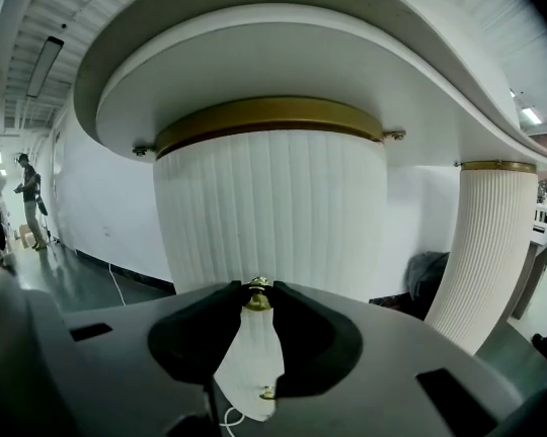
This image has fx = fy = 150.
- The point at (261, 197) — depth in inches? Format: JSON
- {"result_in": 4.1}
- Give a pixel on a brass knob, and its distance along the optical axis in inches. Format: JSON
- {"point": [256, 297], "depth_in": 4.2}
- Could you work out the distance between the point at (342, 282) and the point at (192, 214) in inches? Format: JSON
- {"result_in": 5.5}
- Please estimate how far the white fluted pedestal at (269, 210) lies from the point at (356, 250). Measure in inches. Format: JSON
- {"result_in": 3.3}
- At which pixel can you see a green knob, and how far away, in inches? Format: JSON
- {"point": null, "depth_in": null}
